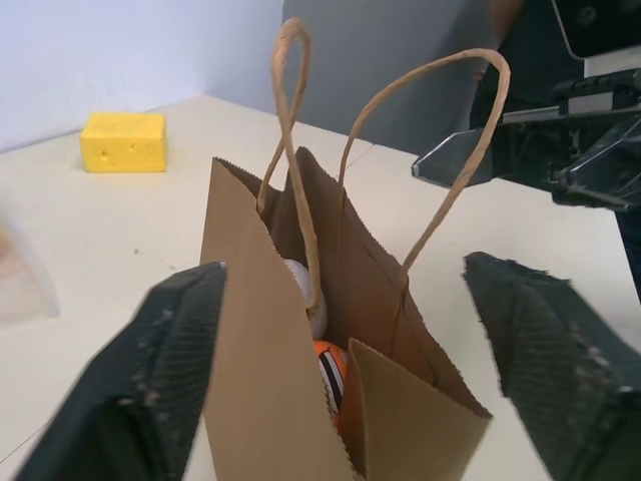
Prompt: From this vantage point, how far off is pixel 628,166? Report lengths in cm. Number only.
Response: 13.7

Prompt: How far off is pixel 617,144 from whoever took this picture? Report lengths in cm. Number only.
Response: 13.2

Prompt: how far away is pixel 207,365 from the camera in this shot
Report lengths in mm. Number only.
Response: 84

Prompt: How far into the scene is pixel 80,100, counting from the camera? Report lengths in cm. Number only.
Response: 59.6

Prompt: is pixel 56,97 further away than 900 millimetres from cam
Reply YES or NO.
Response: NO

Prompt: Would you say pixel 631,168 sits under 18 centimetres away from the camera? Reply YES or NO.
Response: YES

